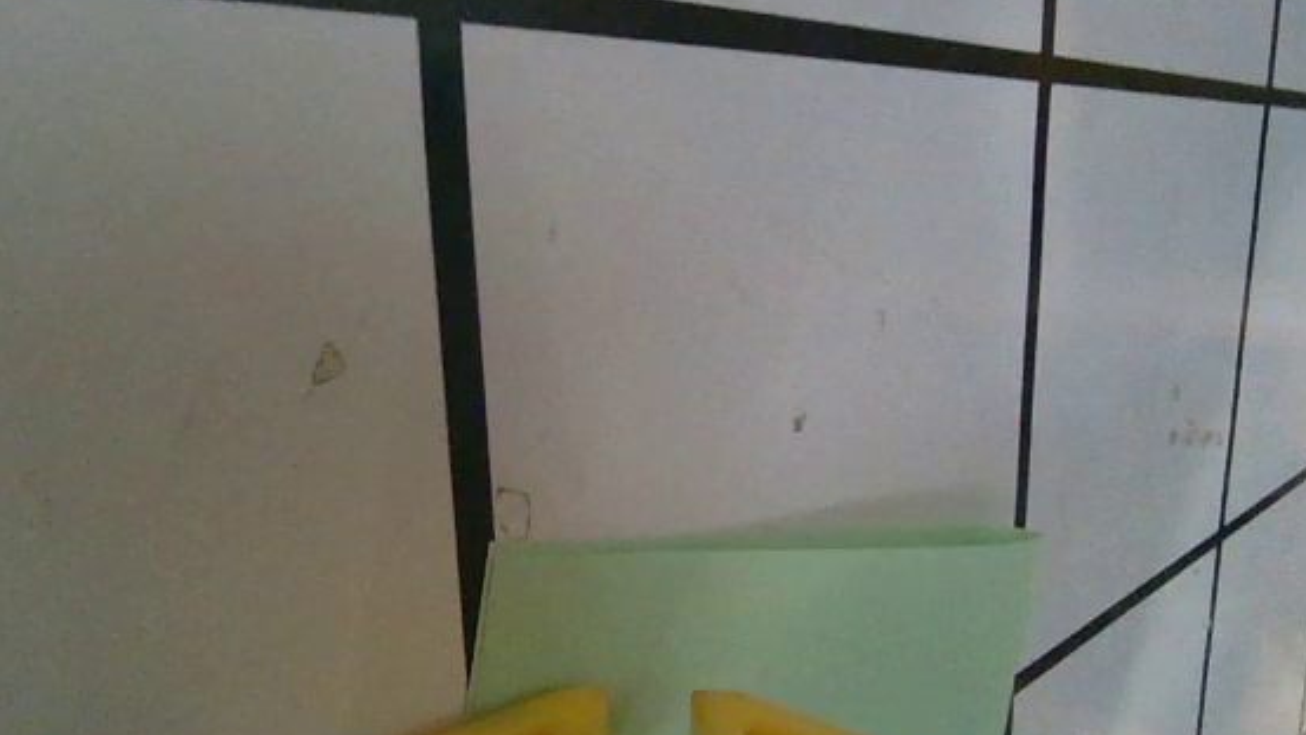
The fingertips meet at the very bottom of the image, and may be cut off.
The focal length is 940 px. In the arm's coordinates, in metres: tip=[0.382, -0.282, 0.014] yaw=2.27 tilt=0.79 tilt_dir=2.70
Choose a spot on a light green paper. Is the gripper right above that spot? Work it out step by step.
Light green paper: pixel (885, 634)
Going straight down, the gripper lands at: (620, 719)
Offset right in the picture ~ 0.046 m
Offset up in the picture ~ -0.004 m
Picture right, in the arm's axes = (cos(yaw), sin(yaw)) = (cos(2.27), sin(2.27)) = (-0.644, 0.765)
Picture up, in the arm's axes = (-sin(yaw), cos(yaw)) = (-0.765, -0.644)
Move = offset right * picture right + offset up * picture up = 0.046 * (-0.644, 0.765) + (-0.004) * (-0.765, -0.644) = (-0.027, 0.038) m
Target = tip + move = (0.382, -0.282) + (-0.027, 0.038) = (0.355, -0.244) m
Distance to move = sqrt((-0.027)**2 + 0.038**2) = 0.047 m
Lined up (within 0.02 m)? 0.047 >= 0.02, so no
